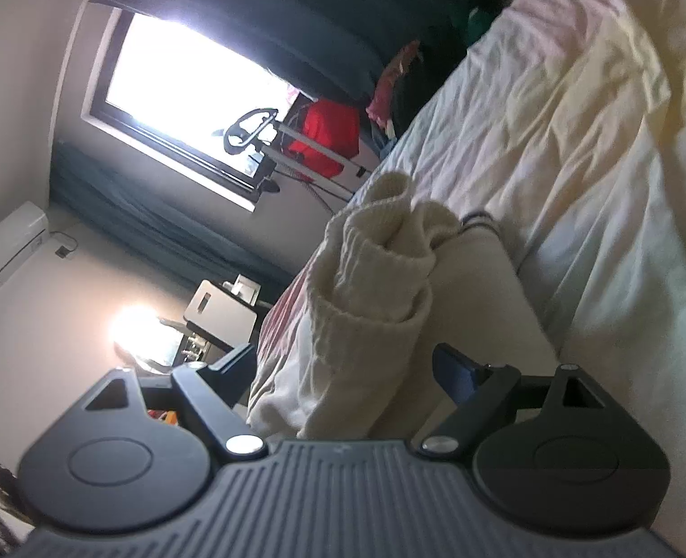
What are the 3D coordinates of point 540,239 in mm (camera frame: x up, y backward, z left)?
(29, -219, -148)

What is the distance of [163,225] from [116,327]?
0.755m

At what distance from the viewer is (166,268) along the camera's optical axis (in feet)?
7.138

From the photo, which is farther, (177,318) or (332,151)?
(177,318)

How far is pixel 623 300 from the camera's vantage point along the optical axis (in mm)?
131

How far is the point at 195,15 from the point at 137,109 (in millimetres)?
801

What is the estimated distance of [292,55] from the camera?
1.298 metres

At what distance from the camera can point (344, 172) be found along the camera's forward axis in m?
1.390

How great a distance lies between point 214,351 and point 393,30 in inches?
69.70

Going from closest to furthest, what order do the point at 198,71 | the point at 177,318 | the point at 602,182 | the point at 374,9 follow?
the point at 602,182, the point at 374,9, the point at 198,71, the point at 177,318

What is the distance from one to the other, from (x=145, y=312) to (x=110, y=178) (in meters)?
0.972

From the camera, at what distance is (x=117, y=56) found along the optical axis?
1387 millimetres

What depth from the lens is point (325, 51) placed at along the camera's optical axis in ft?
4.166

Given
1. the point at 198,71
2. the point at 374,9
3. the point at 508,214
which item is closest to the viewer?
the point at 508,214

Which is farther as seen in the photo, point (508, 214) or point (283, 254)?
point (283, 254)

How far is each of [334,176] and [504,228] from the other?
3.992ft

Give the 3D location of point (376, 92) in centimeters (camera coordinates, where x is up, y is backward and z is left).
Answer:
(79.4, -126.3, -14.1)

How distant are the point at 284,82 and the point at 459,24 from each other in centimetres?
88.9

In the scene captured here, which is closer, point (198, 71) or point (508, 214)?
point (508, 214)

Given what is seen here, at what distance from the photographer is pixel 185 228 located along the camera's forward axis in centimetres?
203.1

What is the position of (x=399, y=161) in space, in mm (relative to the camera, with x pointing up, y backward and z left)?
(205, -553, -98)

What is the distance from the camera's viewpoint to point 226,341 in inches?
61.95

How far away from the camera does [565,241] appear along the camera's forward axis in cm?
19.4
